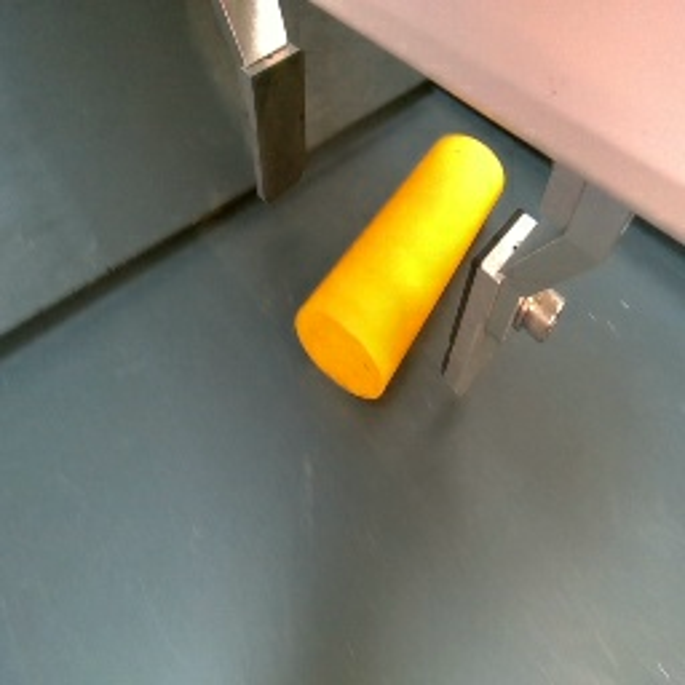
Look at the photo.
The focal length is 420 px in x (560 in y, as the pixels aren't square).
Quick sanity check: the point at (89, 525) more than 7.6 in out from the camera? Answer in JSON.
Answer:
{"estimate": false}
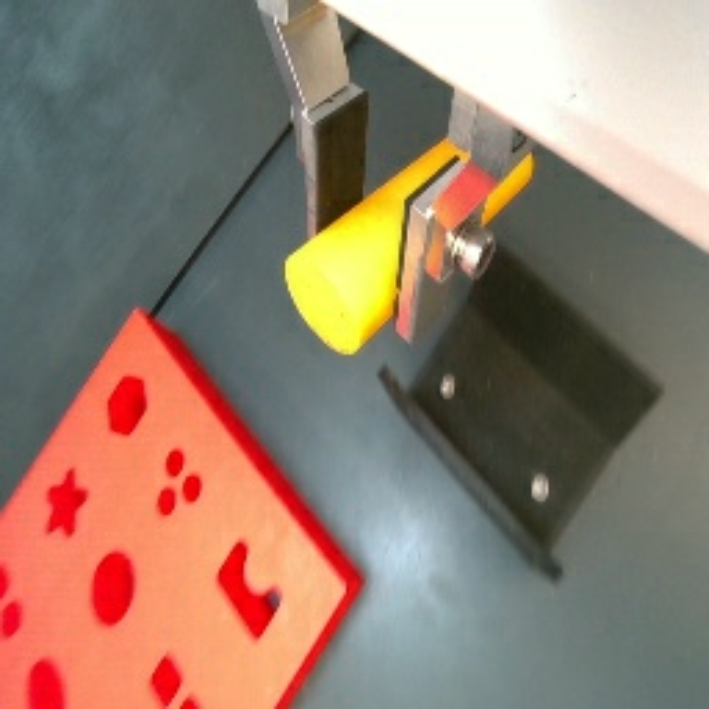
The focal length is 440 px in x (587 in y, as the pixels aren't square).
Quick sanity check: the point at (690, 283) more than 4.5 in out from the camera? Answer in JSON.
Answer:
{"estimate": true}
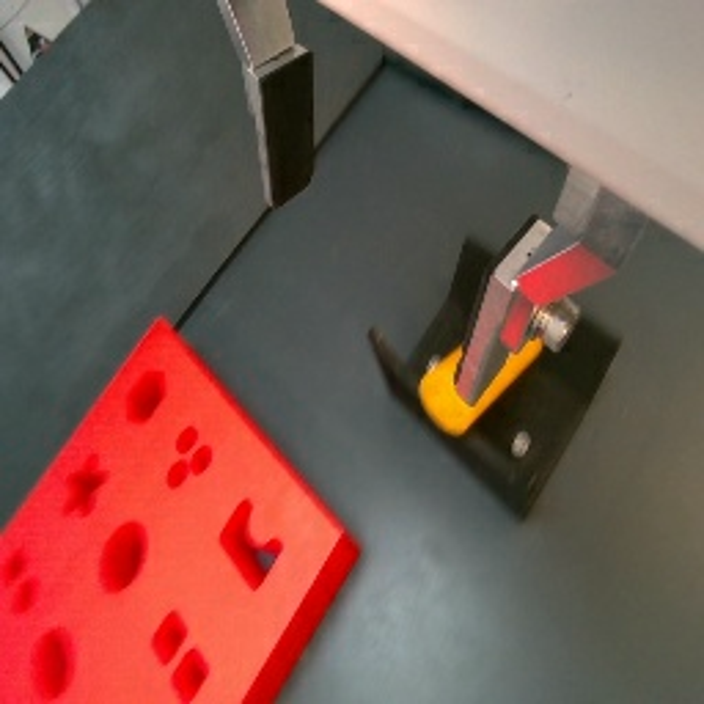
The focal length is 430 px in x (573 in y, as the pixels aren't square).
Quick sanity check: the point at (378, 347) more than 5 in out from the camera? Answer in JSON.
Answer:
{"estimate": true}
